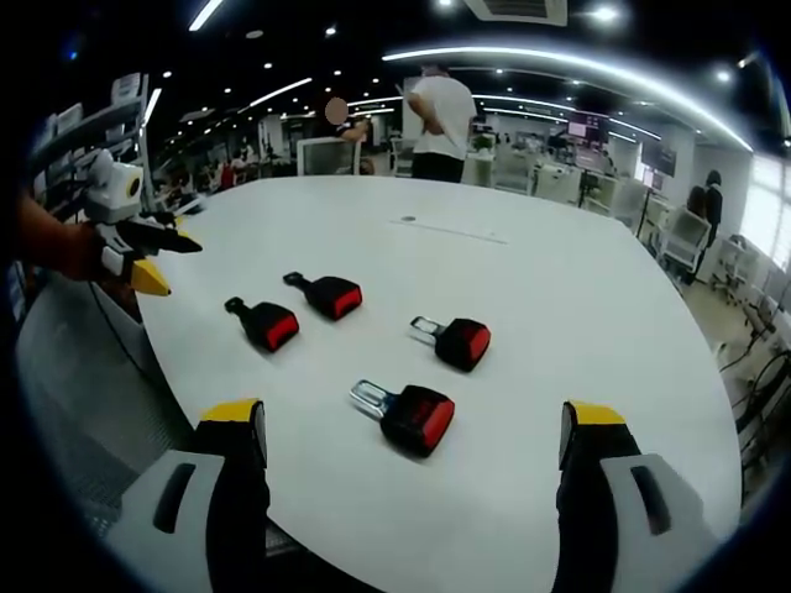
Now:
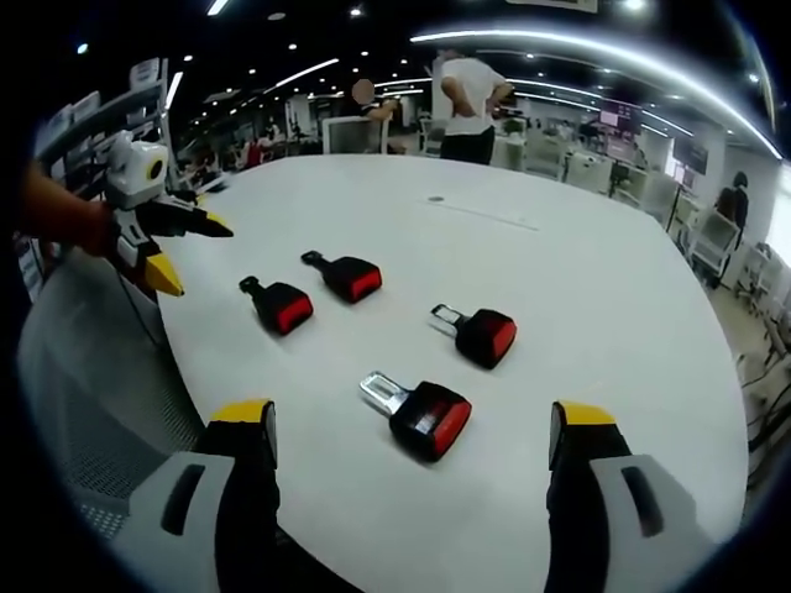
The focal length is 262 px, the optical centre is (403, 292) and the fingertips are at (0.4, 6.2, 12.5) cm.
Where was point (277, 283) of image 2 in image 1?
[263, 303]
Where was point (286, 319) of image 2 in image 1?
[273, 337]
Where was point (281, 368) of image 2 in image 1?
[271, 383]
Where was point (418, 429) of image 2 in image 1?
[407, 427]
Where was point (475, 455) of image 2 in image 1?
[461, 449]
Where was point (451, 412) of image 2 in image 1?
[437, 410]
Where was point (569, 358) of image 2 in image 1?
[543, 359]
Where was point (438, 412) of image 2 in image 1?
[424, 410]
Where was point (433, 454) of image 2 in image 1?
[423, 449]
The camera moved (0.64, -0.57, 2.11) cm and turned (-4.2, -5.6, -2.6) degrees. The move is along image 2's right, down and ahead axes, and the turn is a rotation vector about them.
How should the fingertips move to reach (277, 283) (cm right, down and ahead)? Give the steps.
Same point in image 1: (263, 303)
Lens distortion: too large to triangulate
Estimated depth ≈ 30.1 cm
Right of the camera ≈ -15.7 cm
Down from the camera ≈ -1.1 cm
From the fingertips = (right, down, depth) - fingertips = (-15.7, -1.1, 30.1) - (0.4, 6.2, 12.5) = (-16.1, -7.3, 17.6) cm
Would the fingertips close on that exact spot? no
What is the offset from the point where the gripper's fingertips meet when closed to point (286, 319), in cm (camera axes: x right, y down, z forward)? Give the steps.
Same point in image 1: (273, 337)
Lens distortion: too large to triangulate
Estimated depth ≈ 26.1 cm
Right of the camera ≈ -12.6 cm
Down from the camera ≈ 2.9 cm
From the fingertips = (right, down, depth) - fingertips = (-12.6, 2.9, 26.1) - (0.4, 6.2, 12.5) = (-13.0, -3.3, 13.6) cm
Would the fingertips close on that exact spot? no
